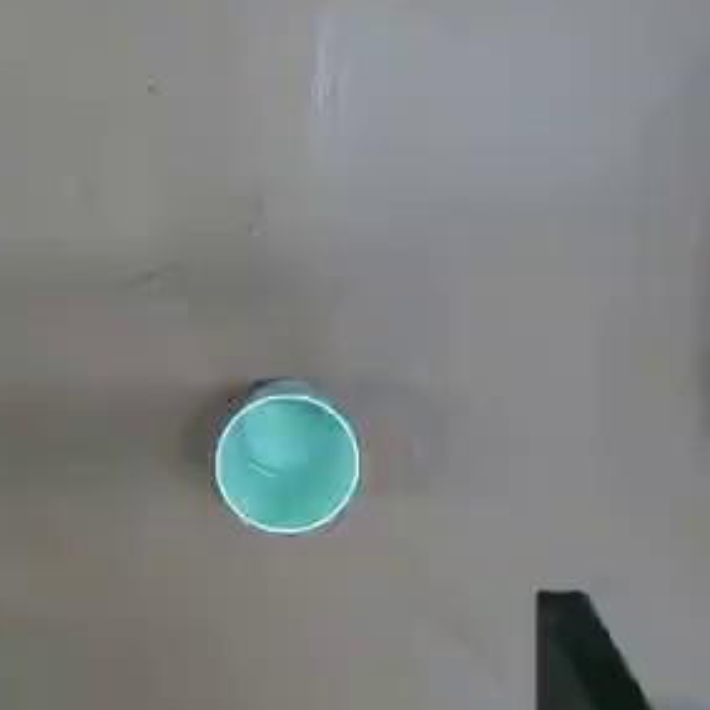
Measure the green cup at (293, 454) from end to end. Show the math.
Physical size ≈ 8.2 cm
Edges: (241, 519), (333, 406)
Size in the image = sqrt((333 - 241)^2 + (519 - 406)^2) = 146 px
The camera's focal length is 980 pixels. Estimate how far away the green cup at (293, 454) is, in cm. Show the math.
Distance = focal length * physical size / size in the image = 980 * 8.2 / 146 = 55.0 cm
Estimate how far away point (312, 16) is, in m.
0.577
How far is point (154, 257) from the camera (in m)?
0.589
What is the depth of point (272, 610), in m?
0.615
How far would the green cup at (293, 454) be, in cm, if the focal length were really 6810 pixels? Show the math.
Distance = focal length * physical size / size in the image = 6810 * 8.2 / 146 = 382.5 cm
